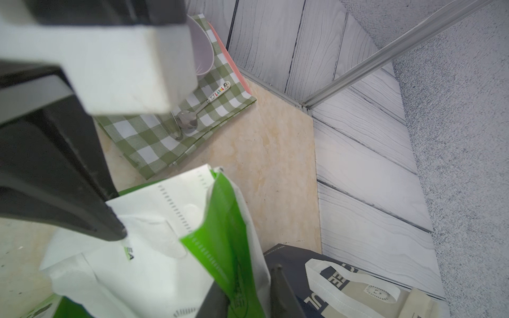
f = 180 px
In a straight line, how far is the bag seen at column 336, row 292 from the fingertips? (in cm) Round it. 21cm away.
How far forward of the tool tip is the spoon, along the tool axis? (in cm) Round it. Roughly 27cm.
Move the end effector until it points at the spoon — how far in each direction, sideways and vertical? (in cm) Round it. 12cm left and 2cm up, roughly.
